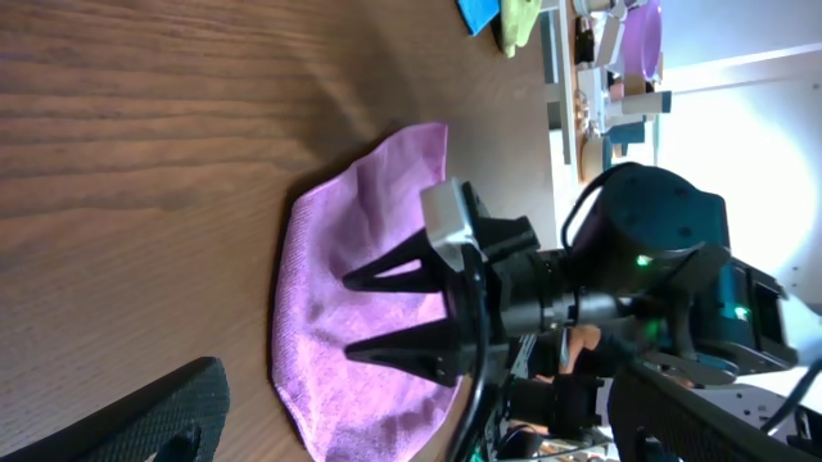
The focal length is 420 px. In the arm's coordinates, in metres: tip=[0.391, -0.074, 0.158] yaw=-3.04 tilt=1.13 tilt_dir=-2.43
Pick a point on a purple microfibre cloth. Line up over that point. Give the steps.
Purple microfibre cloth: pixel (366, 410)
Going straight down, the gripper lands at: (69, 321)
Offset right in the picture ≈ 0.225 m
Offset up in the picture ≈ -0.099 m
Picture right, in the arm's axes = (cos(yaw), sin(yaw)) = (cos(-3.04), sin(-3.04)) = (-0.995, -0.101)
Picture up, in the arm's axes = (-sin(yaw), cos(yaw)) = (0.101, -0.995)
Move = offset right * picture right + offset up * picture up = 0.225 * (-0.995, -0.101) + (-0.099) * (0.101, -0.995) = (-0.234, 0.076) m
Goal = tip + move = (0.391, -0.074) + (-0.234, 0.076) = (0.157, 0.002) m
Length of the move = sqrt((-0.234)^2 + 0.076^2) = 0.246 m
Already lined up (within 0.02 m)? 0.246 >= 0.02, so no
